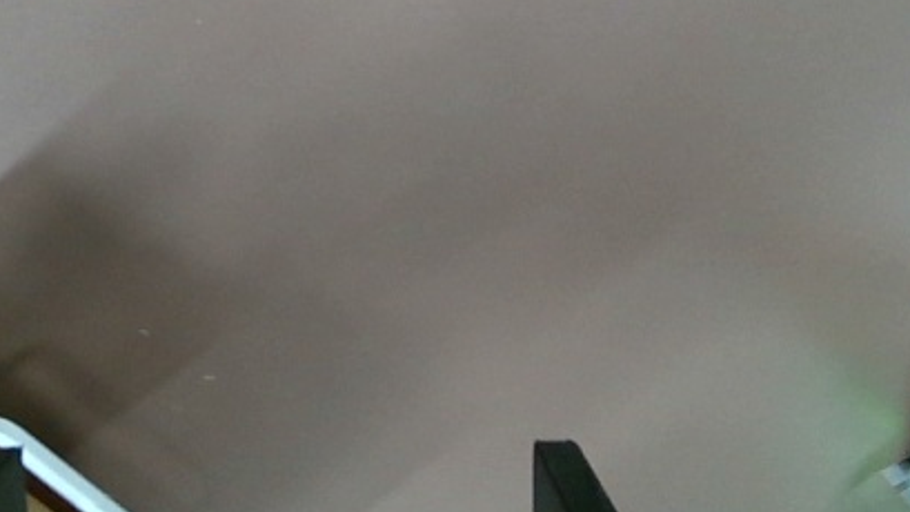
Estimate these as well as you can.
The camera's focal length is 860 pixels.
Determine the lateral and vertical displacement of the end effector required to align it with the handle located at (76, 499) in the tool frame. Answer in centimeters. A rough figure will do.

It's 12 centimeters left and 15 centimeters down in the gripper's frame.

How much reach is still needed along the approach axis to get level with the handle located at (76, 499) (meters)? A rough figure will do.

It's 0.25 meters.

